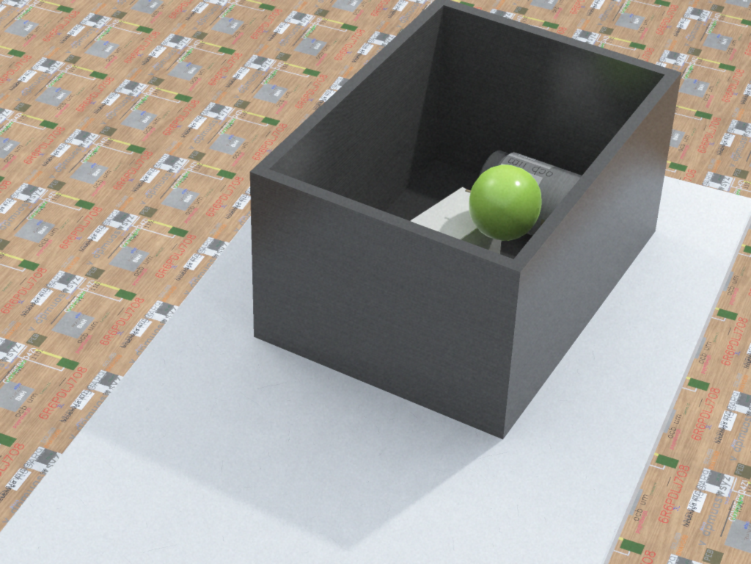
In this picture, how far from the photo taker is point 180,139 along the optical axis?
3.397 metres

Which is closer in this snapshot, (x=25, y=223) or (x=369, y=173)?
(x=369, y=173)

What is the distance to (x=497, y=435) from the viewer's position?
1759 millimetres

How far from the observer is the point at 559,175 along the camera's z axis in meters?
1.963

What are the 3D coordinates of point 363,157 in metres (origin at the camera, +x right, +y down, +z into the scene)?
(-0.013, -0.138, 1.929)

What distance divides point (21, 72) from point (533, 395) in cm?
205.0

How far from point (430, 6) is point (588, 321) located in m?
0.403

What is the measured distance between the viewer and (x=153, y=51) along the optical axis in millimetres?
3638

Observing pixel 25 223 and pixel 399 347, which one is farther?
pixel 25 223

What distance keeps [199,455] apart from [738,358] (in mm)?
1457

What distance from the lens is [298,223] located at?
1733 millimetres

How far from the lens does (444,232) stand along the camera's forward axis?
1889 mm

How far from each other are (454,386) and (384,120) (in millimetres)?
354

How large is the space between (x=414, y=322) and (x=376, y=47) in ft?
6.625

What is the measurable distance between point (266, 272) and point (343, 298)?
93 millimetres

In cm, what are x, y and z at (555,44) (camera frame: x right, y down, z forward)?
(20.1, -26.5, 193.5)

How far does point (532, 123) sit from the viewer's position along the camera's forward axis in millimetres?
2014

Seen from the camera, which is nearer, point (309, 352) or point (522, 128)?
point (309, 352)

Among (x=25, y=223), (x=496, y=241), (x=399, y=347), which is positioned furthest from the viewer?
(x=25, y=223)

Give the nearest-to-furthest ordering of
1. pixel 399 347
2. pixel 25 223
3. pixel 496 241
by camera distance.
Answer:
pixel 399 347 < pixel 496 241 < pixel 25 223

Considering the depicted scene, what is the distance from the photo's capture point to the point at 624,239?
191.4 cm

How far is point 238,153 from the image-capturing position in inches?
132.54

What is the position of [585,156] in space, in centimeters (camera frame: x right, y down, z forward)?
(24.2, -14.5, 200.1)
